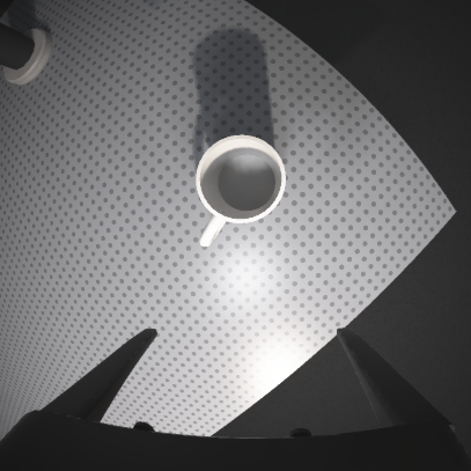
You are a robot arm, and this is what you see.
Prompt: How far ahead, along the approach direction, is the mug from the gripper fingers?
Response: Approximately 0.187 m

Prompt: What movement along the gripper's own three axes takes its tips to the spot at x=79, y=228?
Response: Left by 0.227 m, then up by 0.043 m, then forward by 0.191 m

Prompt: left/right distance from the fingertips to the mug
Response: Left by 0.017 m

Prompt: I need to center on the spot at x=138, y=144. Shift left or right?
Response: Left

Prompt: Where do I need to move, side to side and up and down, to be pointing at the spot at x=161, y=90?
Response: Left by 0.108 m, then up by 0.202 m

